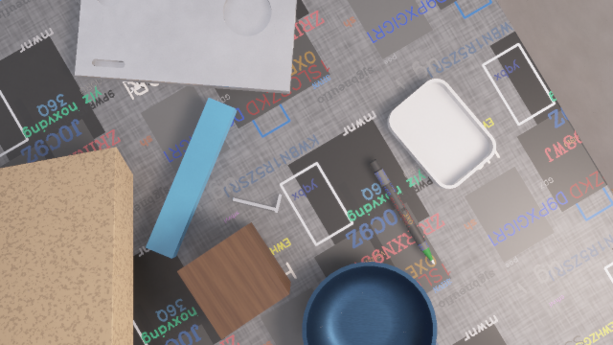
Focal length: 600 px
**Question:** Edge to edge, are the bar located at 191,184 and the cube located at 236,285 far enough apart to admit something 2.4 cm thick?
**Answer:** No.

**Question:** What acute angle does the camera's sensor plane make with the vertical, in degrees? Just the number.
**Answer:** 88

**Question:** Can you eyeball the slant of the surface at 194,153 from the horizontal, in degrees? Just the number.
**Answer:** 0

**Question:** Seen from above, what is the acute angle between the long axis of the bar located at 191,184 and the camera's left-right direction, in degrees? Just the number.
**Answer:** 68

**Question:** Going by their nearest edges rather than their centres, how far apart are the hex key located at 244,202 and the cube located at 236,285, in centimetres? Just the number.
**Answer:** 1.2

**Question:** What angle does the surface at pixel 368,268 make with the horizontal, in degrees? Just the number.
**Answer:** 58

